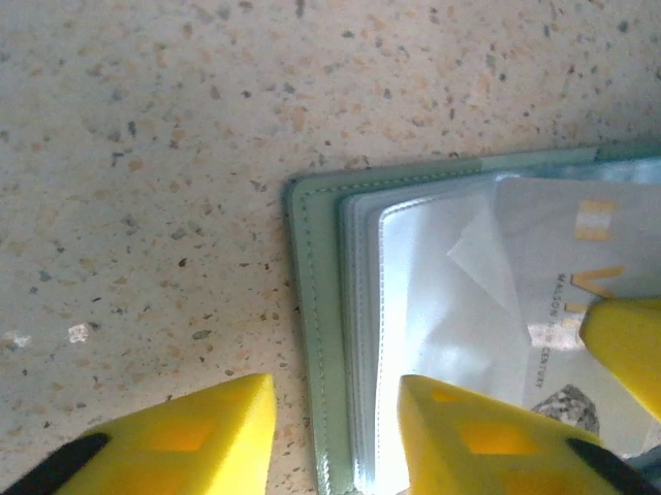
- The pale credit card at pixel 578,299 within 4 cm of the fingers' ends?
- No.
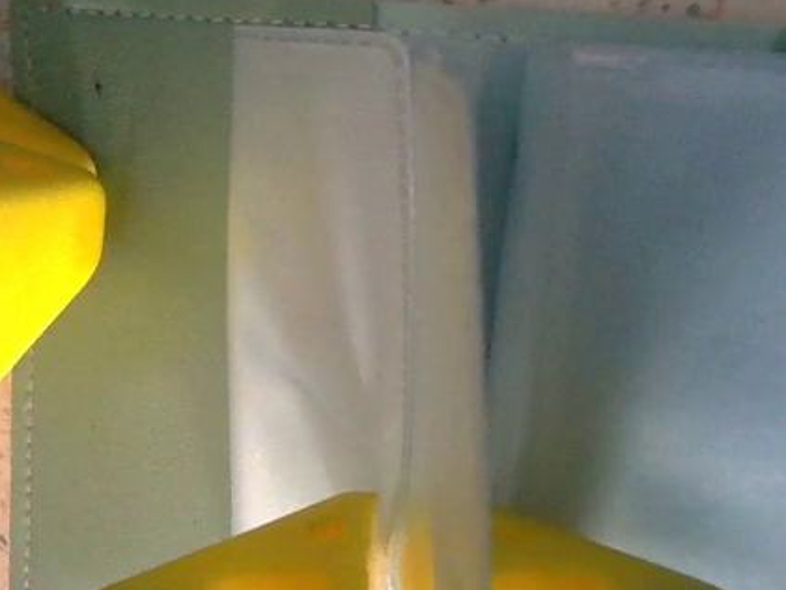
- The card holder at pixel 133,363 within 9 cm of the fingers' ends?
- Yes.
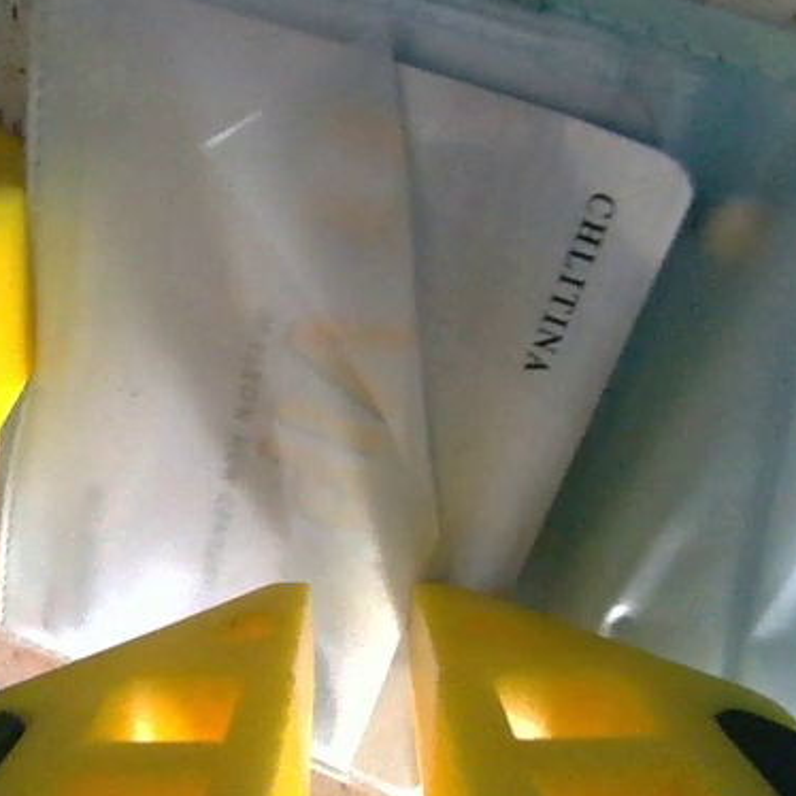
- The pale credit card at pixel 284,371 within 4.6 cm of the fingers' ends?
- Yes.
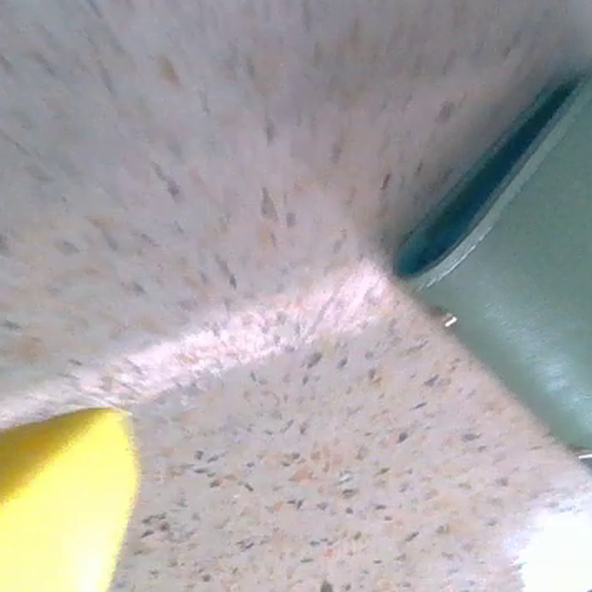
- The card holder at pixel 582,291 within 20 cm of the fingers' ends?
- Yes.
